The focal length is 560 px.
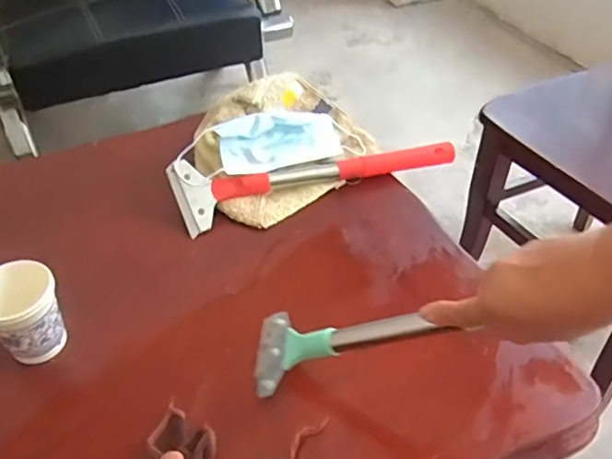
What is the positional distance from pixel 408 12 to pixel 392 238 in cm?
172.3

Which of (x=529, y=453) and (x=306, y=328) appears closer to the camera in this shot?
(x=529, y=453)

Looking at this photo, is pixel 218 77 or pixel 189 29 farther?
pixel 218 77

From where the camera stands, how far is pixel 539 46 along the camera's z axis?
205.6 centimetres

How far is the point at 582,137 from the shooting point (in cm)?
101.4

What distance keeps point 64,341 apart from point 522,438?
458mm

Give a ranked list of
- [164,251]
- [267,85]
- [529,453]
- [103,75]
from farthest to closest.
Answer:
[103,75], [267,85], [164,251], [529,453]

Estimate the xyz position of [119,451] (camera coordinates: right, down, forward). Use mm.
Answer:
(-168, 199, 508)

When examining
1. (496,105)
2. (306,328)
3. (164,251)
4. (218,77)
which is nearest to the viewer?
(306,328)

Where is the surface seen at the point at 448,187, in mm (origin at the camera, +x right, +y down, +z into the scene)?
(386, -114, 1531)

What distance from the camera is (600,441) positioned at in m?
0.999

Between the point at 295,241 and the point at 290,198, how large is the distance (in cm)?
8.4

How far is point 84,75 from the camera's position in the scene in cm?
118.8

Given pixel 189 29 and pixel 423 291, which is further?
pixel 189 29

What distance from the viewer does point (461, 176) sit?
154.6cm

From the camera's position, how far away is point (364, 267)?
0.672 m

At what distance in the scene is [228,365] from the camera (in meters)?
0.574

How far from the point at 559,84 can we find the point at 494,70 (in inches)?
44.90

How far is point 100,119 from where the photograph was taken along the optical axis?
1653 millimetres

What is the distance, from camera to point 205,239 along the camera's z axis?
694 millimetres

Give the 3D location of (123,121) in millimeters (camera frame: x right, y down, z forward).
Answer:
(-543, -323, 1687)

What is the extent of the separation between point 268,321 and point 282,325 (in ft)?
0.062

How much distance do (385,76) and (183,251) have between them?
1.428 meters
